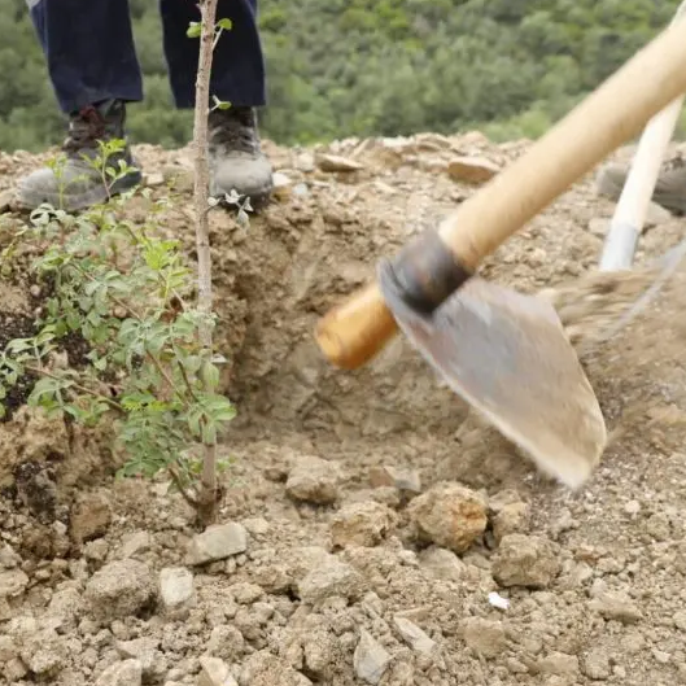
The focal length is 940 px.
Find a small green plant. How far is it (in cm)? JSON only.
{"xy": [112, 343], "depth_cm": 114.4}
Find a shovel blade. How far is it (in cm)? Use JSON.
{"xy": [511, 372], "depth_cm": 84.7}
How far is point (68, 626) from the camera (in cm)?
102.6
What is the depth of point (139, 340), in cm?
100.7
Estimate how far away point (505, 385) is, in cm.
83.4
